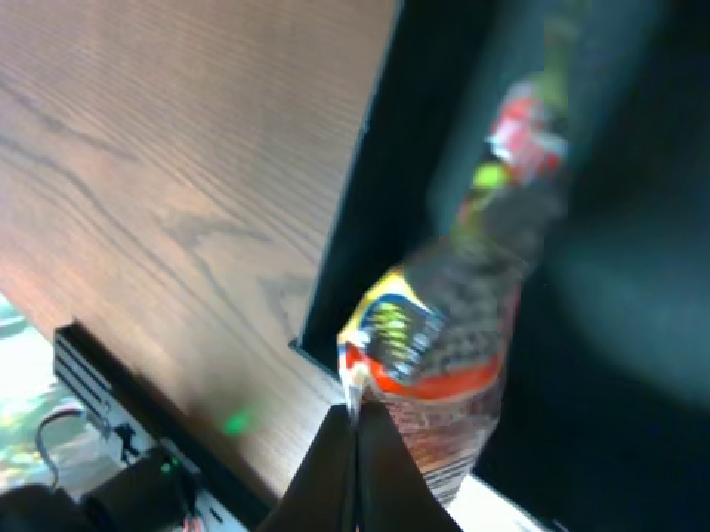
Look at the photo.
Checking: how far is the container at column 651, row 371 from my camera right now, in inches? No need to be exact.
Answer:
8 inches from the camera.
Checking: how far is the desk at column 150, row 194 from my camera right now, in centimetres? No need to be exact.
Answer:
About 37 centimetres.
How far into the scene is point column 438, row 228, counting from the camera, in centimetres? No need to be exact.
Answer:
I'd say 24 centimetres.
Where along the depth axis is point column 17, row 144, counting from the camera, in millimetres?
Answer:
Looks like 481 millimetres.
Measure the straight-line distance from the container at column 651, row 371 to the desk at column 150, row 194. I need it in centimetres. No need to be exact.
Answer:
Looks like 35 centimetres.
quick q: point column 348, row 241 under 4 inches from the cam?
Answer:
no
